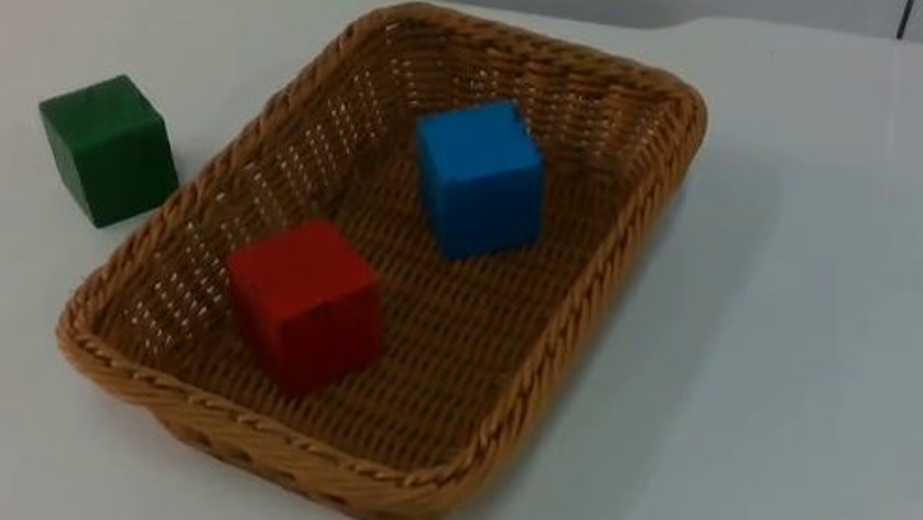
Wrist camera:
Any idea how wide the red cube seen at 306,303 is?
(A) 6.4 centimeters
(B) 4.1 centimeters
A
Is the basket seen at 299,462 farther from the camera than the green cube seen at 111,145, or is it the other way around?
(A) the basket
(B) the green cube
B
